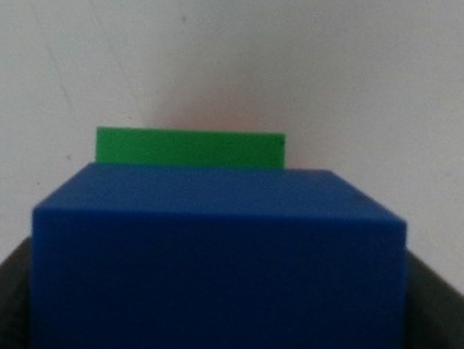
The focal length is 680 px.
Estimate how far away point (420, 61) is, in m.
0.272
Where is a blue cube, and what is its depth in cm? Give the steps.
Pixel: (219, 275)
Edges: (31, 276), (405, 276)
Span in pixels = 405 − 31 = 374 px
Physical span ≈ 5.6 cm
Distance from the camera = focal length × physical span / span in pixels = 680 × 5.6 / 374 = 10.2 cm
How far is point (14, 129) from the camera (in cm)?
27.6
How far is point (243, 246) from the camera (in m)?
0.106
